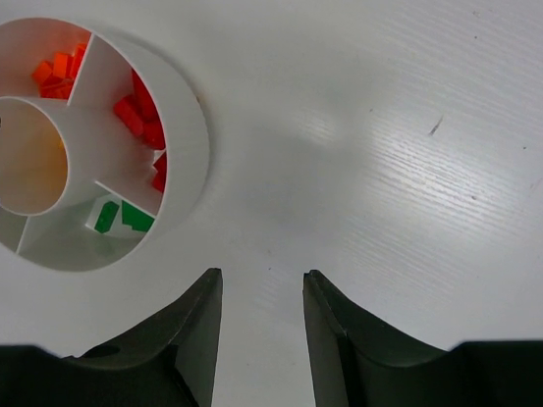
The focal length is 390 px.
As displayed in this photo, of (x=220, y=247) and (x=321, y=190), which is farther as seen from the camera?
(x=220, y=247)

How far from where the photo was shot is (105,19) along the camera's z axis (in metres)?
0.296

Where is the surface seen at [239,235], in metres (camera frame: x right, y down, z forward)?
(-0.026, 0.026, 0.312)

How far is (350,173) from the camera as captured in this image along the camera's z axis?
28.7 centimetres

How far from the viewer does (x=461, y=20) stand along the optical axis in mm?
255

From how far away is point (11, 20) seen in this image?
0.689ft

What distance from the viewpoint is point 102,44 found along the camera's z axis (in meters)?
0.212

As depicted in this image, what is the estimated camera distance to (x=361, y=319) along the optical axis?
0.303 feet

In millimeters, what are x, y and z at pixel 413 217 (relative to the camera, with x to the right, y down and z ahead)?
(105, 10, 285)

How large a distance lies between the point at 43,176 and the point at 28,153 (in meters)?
0.016

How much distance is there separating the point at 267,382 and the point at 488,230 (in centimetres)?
22.0

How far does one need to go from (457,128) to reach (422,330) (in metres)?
0.156

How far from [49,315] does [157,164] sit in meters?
0.214

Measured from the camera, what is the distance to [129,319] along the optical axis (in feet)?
1.141

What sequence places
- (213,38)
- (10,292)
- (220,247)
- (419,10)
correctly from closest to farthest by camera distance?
1. (419,10)
2. (213,38)
3. (220,247)
4. (10,292)

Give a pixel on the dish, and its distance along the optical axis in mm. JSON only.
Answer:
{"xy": [195, 147], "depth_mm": 249}

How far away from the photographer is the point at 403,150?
0.909 feet

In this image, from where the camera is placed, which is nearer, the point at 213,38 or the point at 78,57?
the point at 78,57
